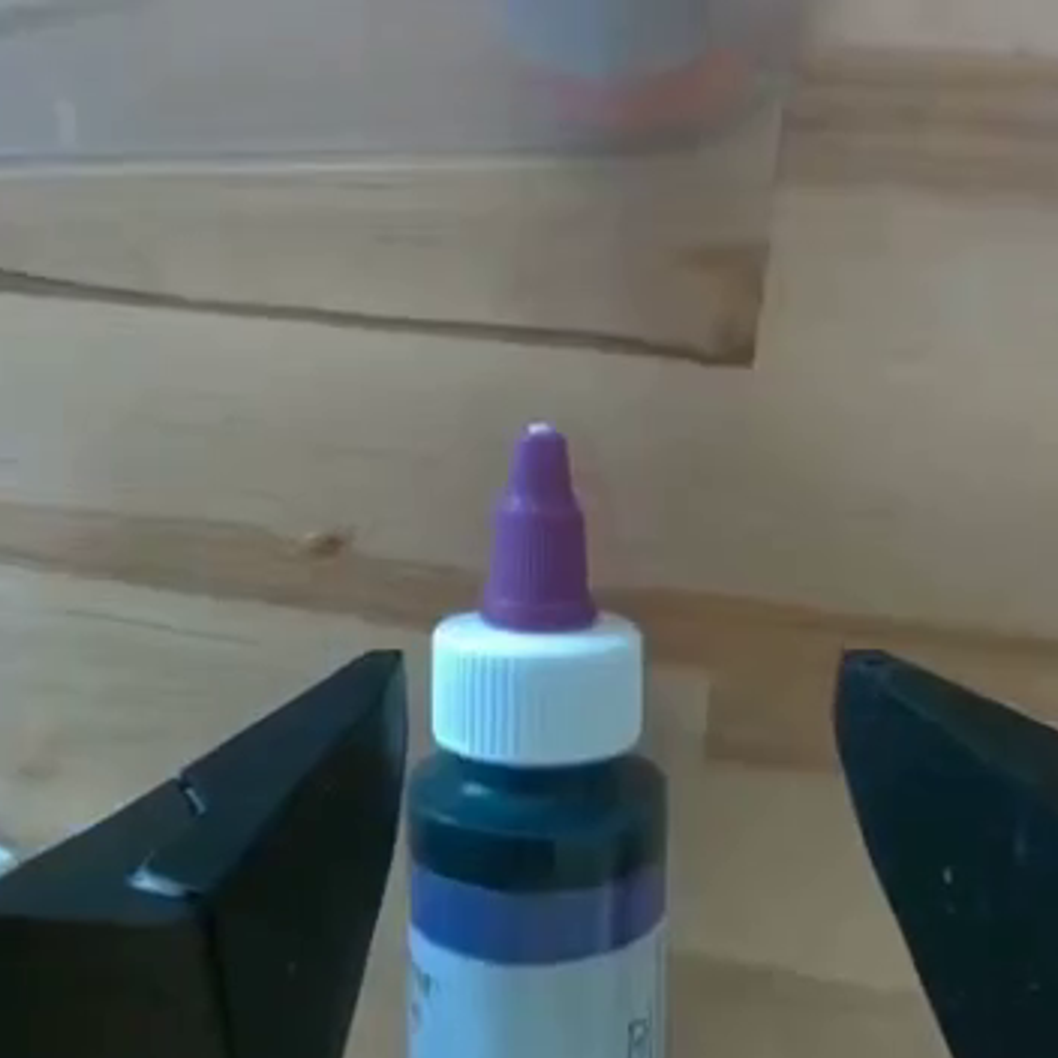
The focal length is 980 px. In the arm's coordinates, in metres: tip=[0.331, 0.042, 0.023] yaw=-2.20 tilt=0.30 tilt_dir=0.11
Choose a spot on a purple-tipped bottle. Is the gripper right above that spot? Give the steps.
Purple-tipped bottle: at (539, 822)
Spot straight below the gripper: (675, 635)
Offset right in the image ~ -0.011 m
Offset up in the image ~ -0.013 m
Image right, in the arm's axes = (cos(yaw), sin(yaw)) = (cos(-2.20), sin(-2.20)) = (-0.589, -0.808)
Image up, in the arm's axes = (-sin(yaw), cos(yaw)) = (0.808, -0.589)
Move = offset right * image right + offset up * image up = -0.011 * (-0.589, -0.808) + (-0.013) * (0.808, -0.589) = (-0.004, 0.017) m
Target = tip + move = (0.331, 0.042) + (-0.004, 0.017) = (0.327, 0.059) m
Length of the move = sqrt((-0.004)**2 + 0.017**2) = 0.017 m
Lined up (within 0.02 m)? 0.017 < 0.02, so yes
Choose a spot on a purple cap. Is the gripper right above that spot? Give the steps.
Purple cap: at (539, 599)
Spot straight below the gripper: (675, 635)
Offset right in the image ~ -0.014 m
Offset up in the image ~ 0.011 m
Image right, in the arm's axes = (cos(yaw), sin(yaw)) = (cos(-2.20), sin(-2.20)) = (-0.589, -0.808)
Image up, in the arm's axes = (-sin(yaw), cos(yaw)) = (0.808, -0.589)
Move = offset right * image right + offset up * image up = -0.014 * (-0.589, -0.808) + 0.011 * (0.808, -0.589) = (0.017, 0.005) m
Target = tip + move = (0.331, 0.042) + (0.017, 0.005) = (0.348, 0.047) m
Length of the move = sqrt(0.017**2 + 0.005**2) = 0.018 m
Lined up (within 0.02 m)? 0.018 < 0.02, so yes
